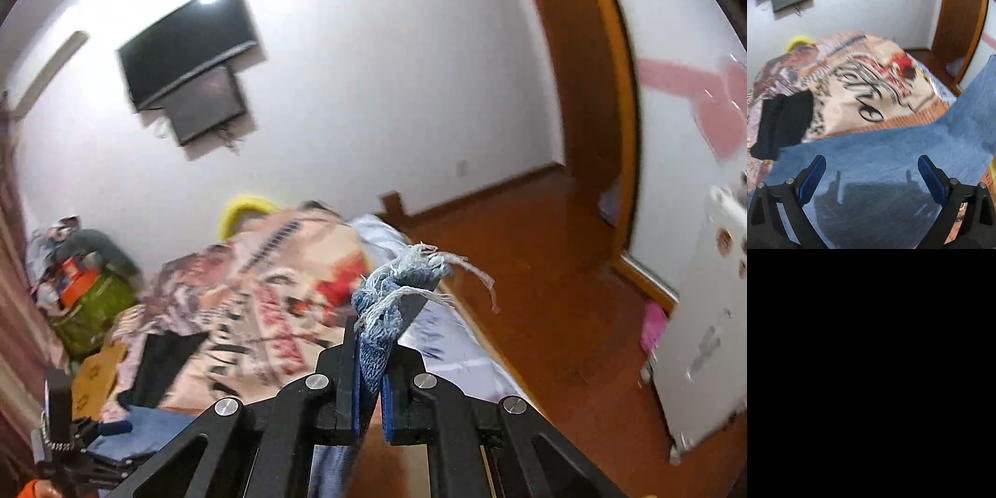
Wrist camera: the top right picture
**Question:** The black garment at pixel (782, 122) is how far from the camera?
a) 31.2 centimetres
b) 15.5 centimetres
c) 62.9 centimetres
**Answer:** a) 31.2 centimetres

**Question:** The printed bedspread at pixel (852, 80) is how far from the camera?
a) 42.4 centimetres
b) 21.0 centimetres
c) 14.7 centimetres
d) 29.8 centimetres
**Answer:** d) 29.8 centimetres

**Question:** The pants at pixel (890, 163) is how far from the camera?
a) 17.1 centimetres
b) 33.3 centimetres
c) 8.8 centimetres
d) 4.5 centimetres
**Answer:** a) 17.1 centimetres

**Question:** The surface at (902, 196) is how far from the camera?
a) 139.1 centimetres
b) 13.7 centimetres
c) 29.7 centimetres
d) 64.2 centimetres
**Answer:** b) 13.7 centimetres

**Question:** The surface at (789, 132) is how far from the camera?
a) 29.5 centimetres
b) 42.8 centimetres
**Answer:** a) 29.5 centimetres

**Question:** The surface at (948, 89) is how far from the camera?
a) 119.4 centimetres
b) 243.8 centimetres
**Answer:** a) 119.4 centimetres

